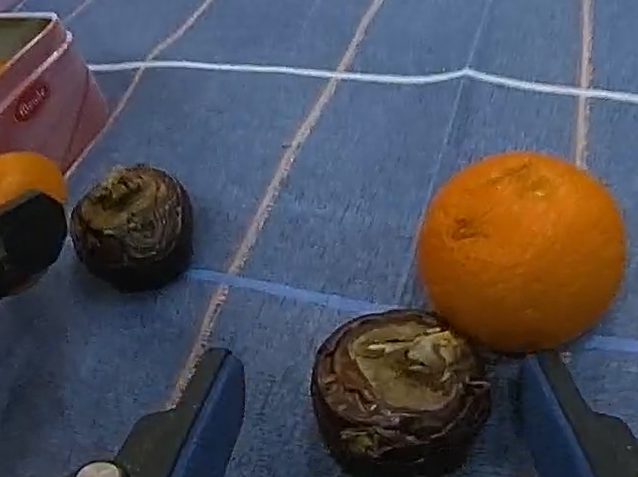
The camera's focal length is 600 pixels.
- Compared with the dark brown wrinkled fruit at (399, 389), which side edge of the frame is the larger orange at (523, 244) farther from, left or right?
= left
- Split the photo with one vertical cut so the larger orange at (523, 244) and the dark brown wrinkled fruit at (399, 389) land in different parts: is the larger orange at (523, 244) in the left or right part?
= right
